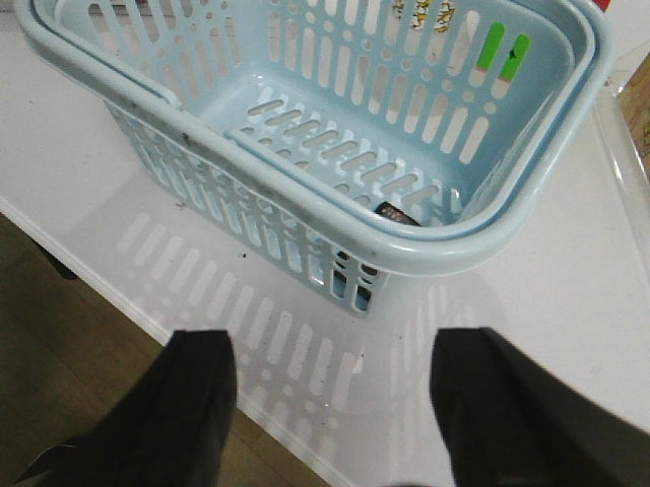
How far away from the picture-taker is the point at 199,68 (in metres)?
0.433

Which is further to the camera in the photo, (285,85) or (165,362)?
(285,85)

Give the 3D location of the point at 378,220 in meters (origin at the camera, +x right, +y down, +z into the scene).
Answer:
(0.025, -0.005, 0.220)

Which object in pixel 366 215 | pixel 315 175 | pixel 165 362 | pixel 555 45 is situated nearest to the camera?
pixel 165 362

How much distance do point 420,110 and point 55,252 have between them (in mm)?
329

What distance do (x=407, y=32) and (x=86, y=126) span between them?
1.003 ft

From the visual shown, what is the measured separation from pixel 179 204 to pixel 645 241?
410 millimetres

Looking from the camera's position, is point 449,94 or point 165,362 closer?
point 165,362

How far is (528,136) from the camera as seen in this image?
262mm

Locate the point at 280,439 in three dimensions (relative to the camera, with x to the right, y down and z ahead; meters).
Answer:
(-0.028, 0.145, 0.349)

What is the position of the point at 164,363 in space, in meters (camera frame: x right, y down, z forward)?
(-0.031, 0.026, 0.099)

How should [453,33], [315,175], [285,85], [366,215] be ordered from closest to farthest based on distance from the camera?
[366,215], [453,33], [315,175], [285,85]

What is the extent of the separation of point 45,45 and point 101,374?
3.388 ft

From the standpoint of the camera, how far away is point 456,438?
3.72 inches

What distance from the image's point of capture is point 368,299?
381 millimetres

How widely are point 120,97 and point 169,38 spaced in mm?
155

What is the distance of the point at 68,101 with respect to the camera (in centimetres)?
48.7

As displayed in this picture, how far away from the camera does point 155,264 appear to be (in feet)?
1.338

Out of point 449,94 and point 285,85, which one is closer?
point 449,94

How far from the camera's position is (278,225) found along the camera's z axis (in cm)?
32.0

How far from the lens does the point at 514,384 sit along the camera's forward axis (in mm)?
91

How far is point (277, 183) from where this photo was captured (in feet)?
0.750

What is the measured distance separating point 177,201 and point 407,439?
268 mm
